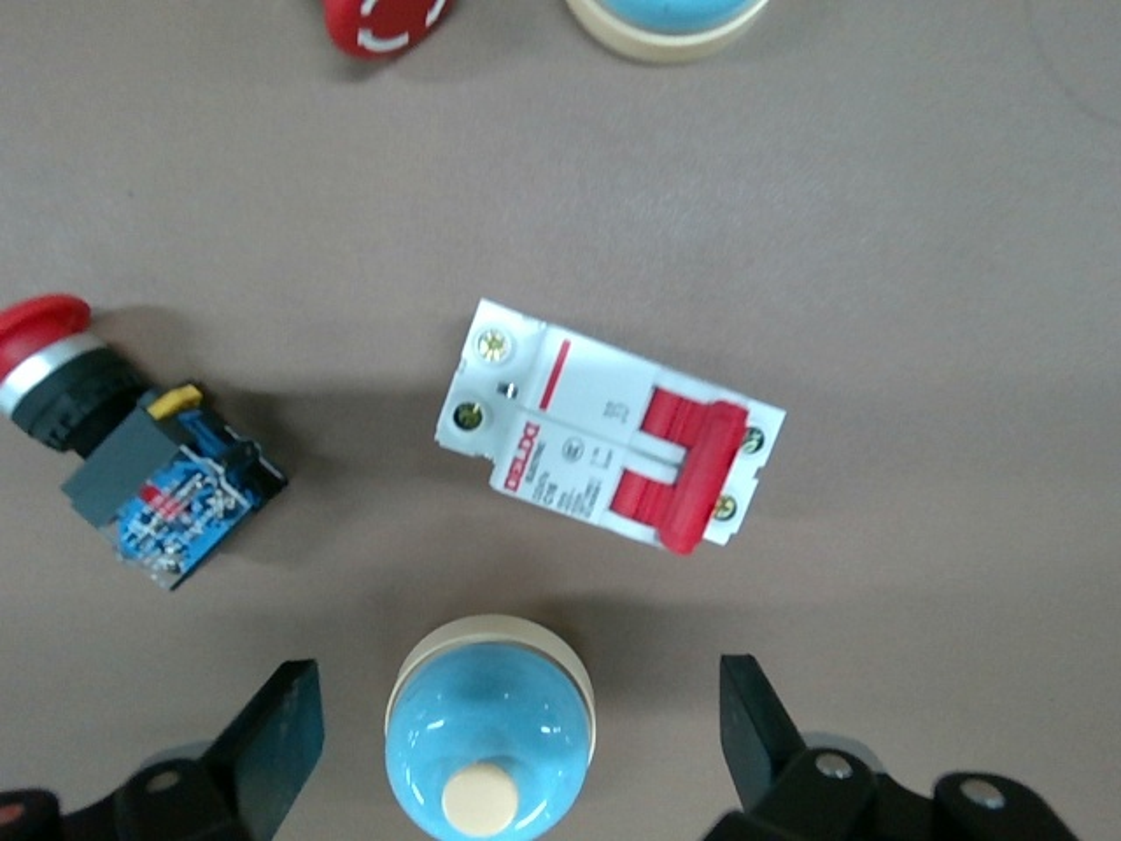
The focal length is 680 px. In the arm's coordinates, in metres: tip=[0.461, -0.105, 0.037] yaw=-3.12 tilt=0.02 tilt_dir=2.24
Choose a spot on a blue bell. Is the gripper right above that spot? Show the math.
Blue bell: pixel (487, 738)
Going straight down, the gripper lands at: (526, 598)
Gap right in the image ≈ -0.010 m
Gap up in the image ≈ -0.025 m
Image right, in the arm's axes = (cos(yaw), sin(yaw)) = (cos(-3.12), sin(-3.12)) = (-1.000, -0.022)
Image up, in the arm's axes = (-sin(yaw), cos(yaw)) = (0.022, -1.000)
Move = gap right × image right + gap up × image up = -0.010 × (-1.000, -0.022) + (-0.025) × (0.022, -1.000) = (0.009, 0.025) m
Target = tip + move = (0.461, -0.105) + (0.009, 0.025) = (0.470, -0.080) m
Length of the move = √(0.009² + 0.025²) = 0.027 m
Lined up (within 0.02 m)? 0.027 ≥ 0.02, so no
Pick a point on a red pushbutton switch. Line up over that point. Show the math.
Red pushbutton switch: pixel (123, 456)
Going straight down, the gripper lands at: (526, 598)
Gap right in the image ≈ -0.101 m
Gap up in the image ≈ 0.051 m
Image right, in the arm's axes = (cos(yaw), sin(yaw)) = (cos(-3.12), sin(-3.12)) = (-1.000, -0.022)
Image up, in the arm's axes = (-sin(yaw), cos(yaw)) = (0.022, -1.000)
Move = gap right × image right + gap up × image up = -0.101 × (-1.000, -0.022) + 0.051 × (0.022, -1.000) = (0.102, -0.049) m
Target = tip + move = (0.461, -0.105) + (0.102, -0.049) = (0.563, -0.154) m
Length of the move = √(0.102² + (-0.049)²) = 0.113 m
Lined up to begin with (within 0.02 m)? 0.113 ≥ 0.02, so no
